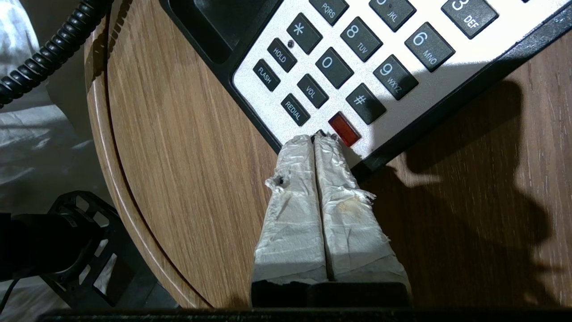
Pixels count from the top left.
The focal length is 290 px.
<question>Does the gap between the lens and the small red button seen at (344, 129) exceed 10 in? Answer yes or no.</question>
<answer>No</answer>
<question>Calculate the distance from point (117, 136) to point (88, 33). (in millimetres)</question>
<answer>Estimated: 77 mm.</answer>
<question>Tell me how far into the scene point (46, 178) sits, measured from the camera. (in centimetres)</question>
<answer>Its depth is about 47.4 cm.</answer>
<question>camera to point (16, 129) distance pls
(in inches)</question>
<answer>Point (16, 129) sits about 15.1 in away.</answer>
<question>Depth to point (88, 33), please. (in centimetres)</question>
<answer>Approximately 20.1 cm.</answer>
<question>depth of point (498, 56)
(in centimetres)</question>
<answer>It's 8.9 cm away.</answer>
